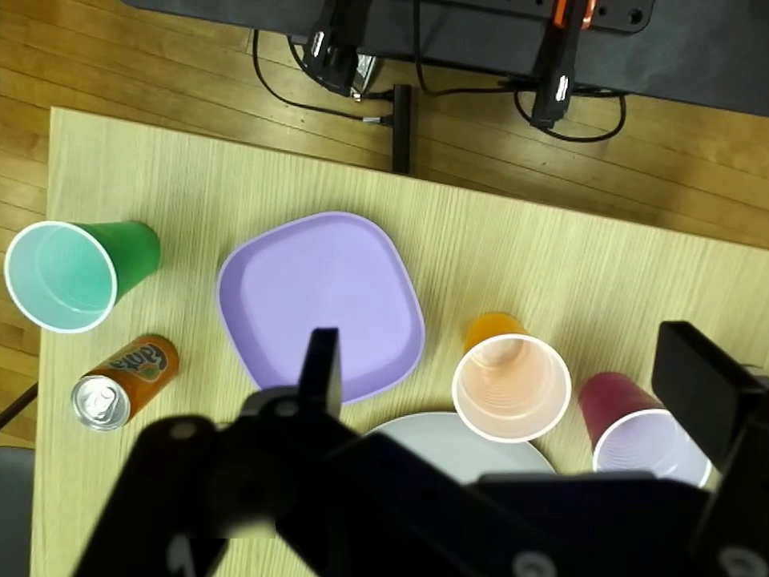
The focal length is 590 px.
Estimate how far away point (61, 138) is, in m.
0.568
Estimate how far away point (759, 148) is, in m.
1.200
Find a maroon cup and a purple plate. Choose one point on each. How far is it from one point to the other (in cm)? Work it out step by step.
Maroon cup: at (614, 405), depth ≈ 50.4 cm
Purple plate: at (319, 296), depth ≈ 58.2 cm
Gap in the image plane ≈ 27.8 cm
Depth gap = 58.2 - 50.4 = 7.8 cm
Total distance = √(gap in the image plane² + depth gap²) = √(27.8² + 7.8²) = 28.9 cm
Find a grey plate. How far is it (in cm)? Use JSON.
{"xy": [462, 441], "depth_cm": 60.4}
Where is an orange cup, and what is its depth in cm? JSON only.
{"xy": [510, 393], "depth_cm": 53.3}
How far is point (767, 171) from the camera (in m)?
1.210
